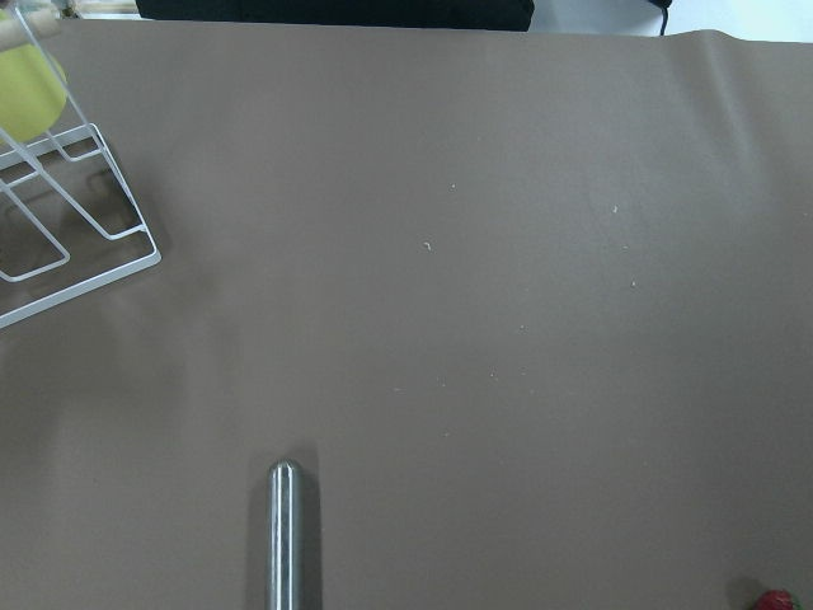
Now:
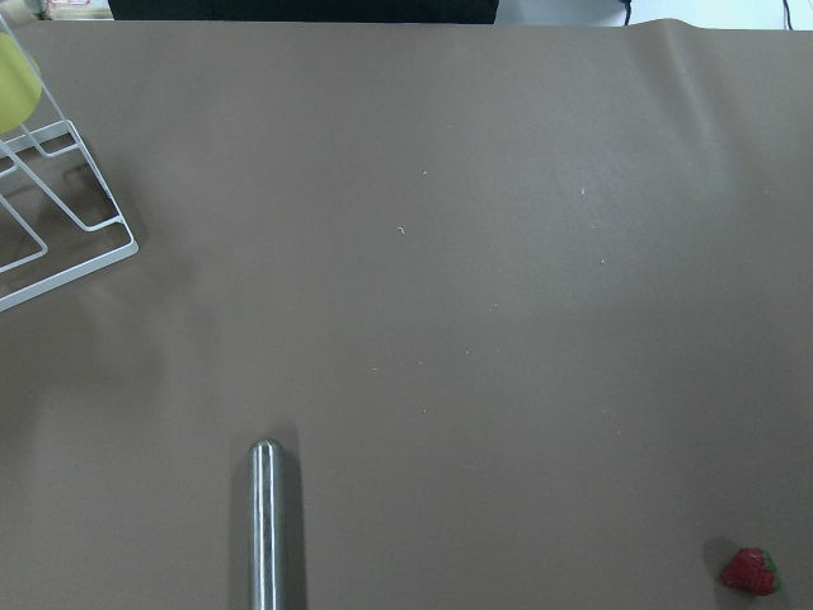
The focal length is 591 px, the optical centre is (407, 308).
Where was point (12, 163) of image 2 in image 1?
[31, 167]
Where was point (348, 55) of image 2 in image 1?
[378, 61]
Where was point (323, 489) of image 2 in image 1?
[341, 513]
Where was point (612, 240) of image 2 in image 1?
[644, 262]
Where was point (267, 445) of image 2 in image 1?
[286, 467]
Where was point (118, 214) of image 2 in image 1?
[141, 222]
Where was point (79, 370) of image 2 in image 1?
[98, 382]
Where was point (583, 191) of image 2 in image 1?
[616, 209]
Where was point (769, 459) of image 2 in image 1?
[799, 495]
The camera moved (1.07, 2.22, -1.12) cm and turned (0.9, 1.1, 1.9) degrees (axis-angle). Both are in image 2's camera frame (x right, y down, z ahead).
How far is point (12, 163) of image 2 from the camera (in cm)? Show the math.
Match in image 1: (31, 167)
Lens distortion: small
Corrected for the turn = (31, 167) rotated by (-0.9, -1.1, -1.9) degrees = (12, 188)
Parallax in y = 188 - 163 = 25 px
Pixels from centre = 188 - 308 = -120 px
Depth = (focal length × move down - pixels from centre × move ahead) / parallax = (591 × 2.22 - (-120) × (-1.12)) / 25 = (1312.02 - 134.4) / 25 = 1177.62 / 25 = 47.1 cm
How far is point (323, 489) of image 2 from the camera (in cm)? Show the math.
Match in image 1: (341, 513)
Lens distortion: small
Corrected for the turn = (341, 513) rotated by (-0.9, -1.1, -1.9) degrees = (336, 526)
Parallax in y = 526 - 489 = 37 px
Pixels from centre = 526 - 308 = 218 px
Depth = (focal length × move down - pixels from centre × move ahead) / parallax = (591 × 2.22 - 218 × (-1.12)) / 37 = (1312.02 - (-244.16)) / 37 = 1556.18 / 37 = 42.1 cm
